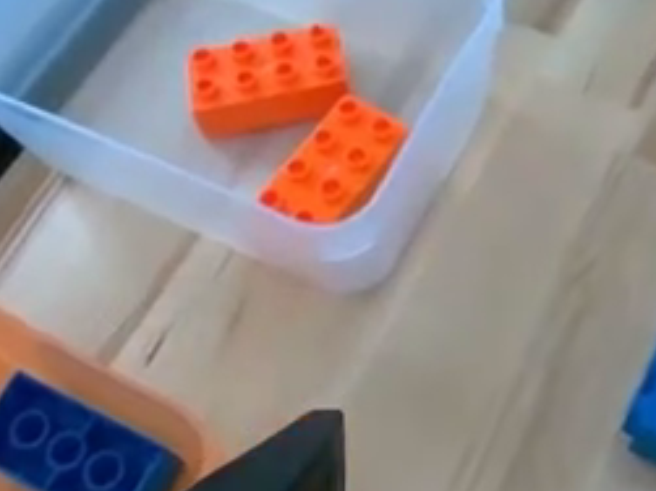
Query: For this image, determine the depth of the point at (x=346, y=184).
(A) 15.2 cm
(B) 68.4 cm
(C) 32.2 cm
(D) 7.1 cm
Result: C
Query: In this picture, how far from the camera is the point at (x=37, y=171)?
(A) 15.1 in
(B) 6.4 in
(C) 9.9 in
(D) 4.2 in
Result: A
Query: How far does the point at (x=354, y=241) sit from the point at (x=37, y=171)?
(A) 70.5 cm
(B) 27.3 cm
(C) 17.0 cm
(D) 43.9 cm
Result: C
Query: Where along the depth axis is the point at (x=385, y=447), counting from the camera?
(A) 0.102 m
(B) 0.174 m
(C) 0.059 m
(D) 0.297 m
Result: D
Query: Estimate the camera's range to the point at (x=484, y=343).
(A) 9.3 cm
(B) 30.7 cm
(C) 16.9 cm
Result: B
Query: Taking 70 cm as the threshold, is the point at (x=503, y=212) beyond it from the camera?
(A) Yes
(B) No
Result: B
